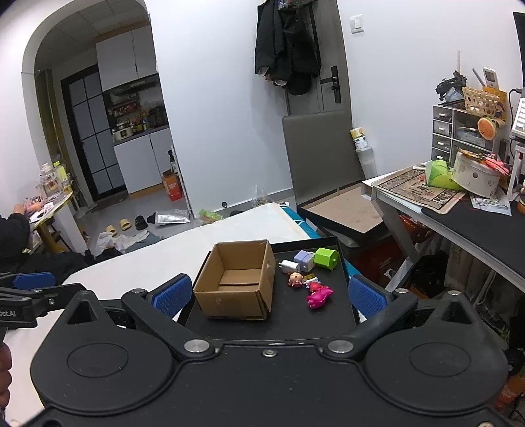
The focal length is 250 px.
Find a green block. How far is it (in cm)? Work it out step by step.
Location: (327, 258)
Edges: (315, 253), (337, 261)
Size in pixels = √((337 − 315)² + (261 − 253)²) = 23 px
True size ≈ 6.5 cm
Depth = focal length × true size / size in pixels = 250 × 6.5 / 23 = 70.7 cm
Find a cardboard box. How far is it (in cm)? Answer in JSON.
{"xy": [246, 264], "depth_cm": 70.7}
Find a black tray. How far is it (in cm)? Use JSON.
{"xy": [292, 322], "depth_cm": 53.6}
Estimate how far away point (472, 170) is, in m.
0.407
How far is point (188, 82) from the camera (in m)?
1.518
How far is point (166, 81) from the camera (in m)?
1.462
